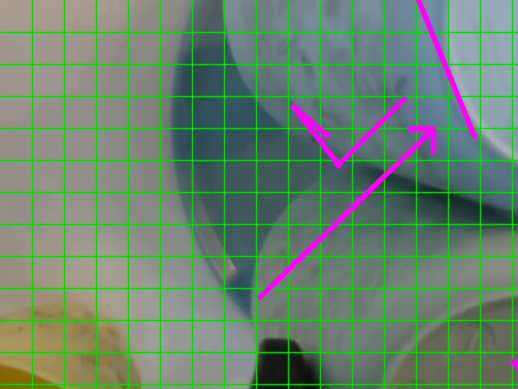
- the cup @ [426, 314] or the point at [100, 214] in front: The cup @ [426, 314]
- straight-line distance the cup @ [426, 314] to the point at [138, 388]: 164 mm
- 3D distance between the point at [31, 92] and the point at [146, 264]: 72 mm
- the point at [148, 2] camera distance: 248 mm
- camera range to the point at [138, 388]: 240 mm
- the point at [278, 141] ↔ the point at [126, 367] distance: 92 mm
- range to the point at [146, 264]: 254 mm
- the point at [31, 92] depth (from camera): 248 mm
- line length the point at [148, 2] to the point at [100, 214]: 75 mm
